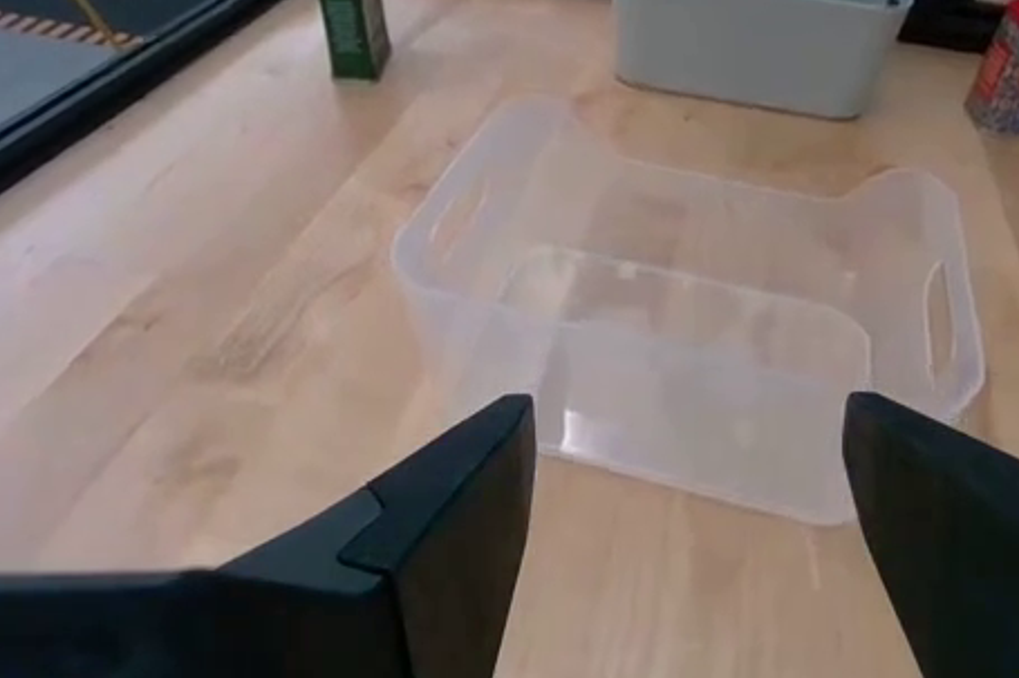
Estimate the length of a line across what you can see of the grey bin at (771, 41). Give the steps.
Physical span ≈ 17.9 cm
Edges: (613, 0), (896, 35)
Span in pixels = √((896 - 613)² + (35 - 0)²) = 285 px
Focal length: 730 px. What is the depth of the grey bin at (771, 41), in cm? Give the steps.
Depth = focal length · physical span / span in pixels = 730 · 17.9 / 285 = 45.8 cm
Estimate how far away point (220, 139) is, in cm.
42.3
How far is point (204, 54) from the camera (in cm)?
49.6
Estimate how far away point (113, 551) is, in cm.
24.2
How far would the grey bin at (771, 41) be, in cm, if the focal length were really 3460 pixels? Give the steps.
Depth = focal length · physical span / span in pixels = 3460 · 17.9 / 285 = 217.3 cm
